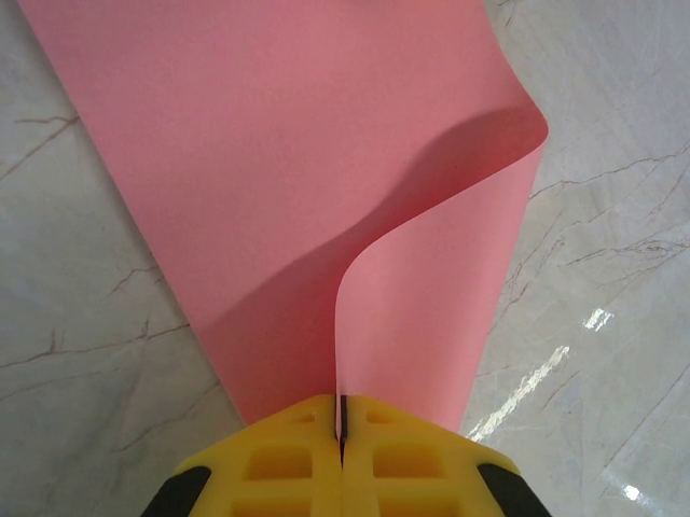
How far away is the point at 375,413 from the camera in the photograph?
3.16 inches

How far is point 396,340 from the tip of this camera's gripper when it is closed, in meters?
0.021

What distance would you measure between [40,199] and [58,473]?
0.158 feet

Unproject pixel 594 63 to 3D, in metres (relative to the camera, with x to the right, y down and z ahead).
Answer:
(0.075, -0.058, 0.124)

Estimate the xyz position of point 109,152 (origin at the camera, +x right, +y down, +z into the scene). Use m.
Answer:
(-0.040, -0.019, 0.073)

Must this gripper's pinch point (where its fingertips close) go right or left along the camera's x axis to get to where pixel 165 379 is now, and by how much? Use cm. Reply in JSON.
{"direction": "left", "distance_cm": 3.4}

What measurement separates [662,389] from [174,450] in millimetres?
162

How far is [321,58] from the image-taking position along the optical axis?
0.288 feet

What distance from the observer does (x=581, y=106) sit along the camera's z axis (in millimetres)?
122

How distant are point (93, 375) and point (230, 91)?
0.058 metres

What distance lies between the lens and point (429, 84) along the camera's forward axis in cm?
9.9

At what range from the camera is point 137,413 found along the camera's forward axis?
7.9 cm

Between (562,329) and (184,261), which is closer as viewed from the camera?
(184,261)

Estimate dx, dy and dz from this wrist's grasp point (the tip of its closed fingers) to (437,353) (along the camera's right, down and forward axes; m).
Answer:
(0.023, -0.012, 0.010)

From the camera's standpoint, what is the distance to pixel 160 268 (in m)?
0.078

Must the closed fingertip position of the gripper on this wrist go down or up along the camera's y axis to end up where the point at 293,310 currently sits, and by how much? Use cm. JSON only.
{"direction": "up", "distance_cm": 2.5}

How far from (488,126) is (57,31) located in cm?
9.3

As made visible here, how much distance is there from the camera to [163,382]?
0.080 metres

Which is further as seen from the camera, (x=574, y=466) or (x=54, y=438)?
(x=574, y=466)

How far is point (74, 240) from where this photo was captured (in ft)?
0.239

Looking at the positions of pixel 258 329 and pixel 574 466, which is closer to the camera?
pixel 258 329

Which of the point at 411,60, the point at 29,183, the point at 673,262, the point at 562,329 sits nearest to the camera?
the point at 29,183

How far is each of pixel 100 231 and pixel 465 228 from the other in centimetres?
8.0

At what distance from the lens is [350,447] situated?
0.221 ft

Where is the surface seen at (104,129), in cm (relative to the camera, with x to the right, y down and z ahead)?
(-4.1, -2.3, 7.3)

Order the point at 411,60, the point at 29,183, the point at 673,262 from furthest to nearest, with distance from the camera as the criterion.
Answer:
1. the point at 673,262
2. the point at 411,60
3. the point at 29,183

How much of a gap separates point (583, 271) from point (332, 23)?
0.101 metres
